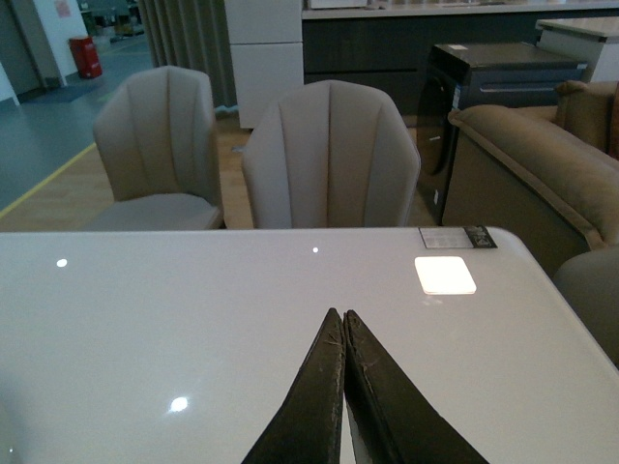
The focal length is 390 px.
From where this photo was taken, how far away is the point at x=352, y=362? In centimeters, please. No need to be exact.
I'd estimate 8 centimeters.
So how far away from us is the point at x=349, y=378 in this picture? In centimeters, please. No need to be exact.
Approximately 8 centimeters.
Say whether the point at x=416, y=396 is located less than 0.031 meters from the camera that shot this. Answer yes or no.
no
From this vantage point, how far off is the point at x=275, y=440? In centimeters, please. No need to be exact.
Around 6 centimeters.
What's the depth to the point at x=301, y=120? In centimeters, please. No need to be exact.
Roughly 99 centimeters.
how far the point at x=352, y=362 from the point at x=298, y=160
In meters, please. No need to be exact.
It's about 0.95 meters.
